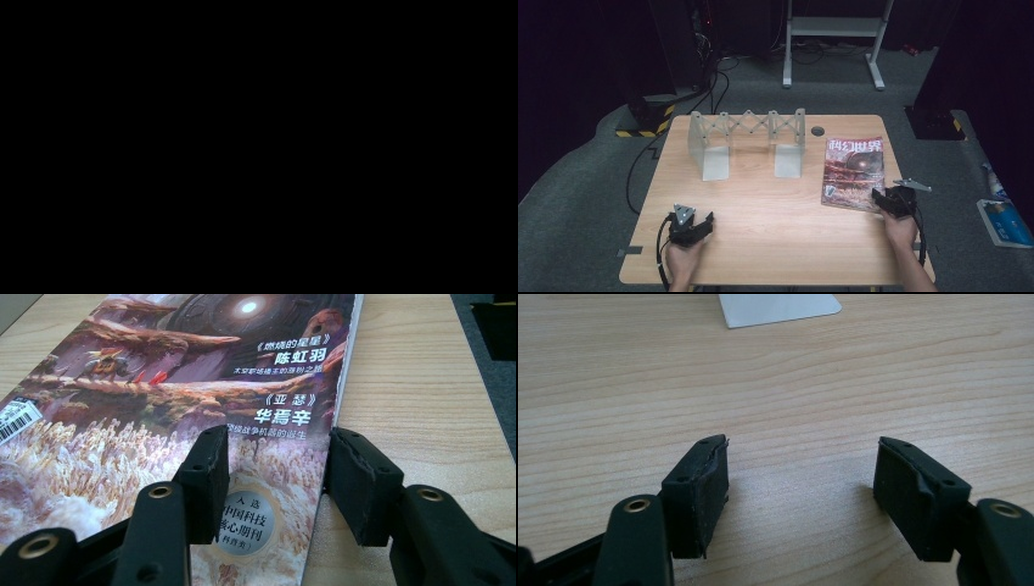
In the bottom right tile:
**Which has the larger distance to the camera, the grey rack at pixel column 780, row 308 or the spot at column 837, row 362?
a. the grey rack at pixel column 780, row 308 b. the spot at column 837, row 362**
a

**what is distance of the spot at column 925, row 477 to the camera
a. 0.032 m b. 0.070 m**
b

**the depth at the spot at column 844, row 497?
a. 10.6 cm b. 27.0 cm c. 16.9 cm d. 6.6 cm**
a

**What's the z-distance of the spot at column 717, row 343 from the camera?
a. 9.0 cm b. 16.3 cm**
b

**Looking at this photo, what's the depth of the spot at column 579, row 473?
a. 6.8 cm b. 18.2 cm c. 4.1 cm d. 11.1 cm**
d

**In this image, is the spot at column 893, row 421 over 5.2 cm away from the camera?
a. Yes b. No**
a

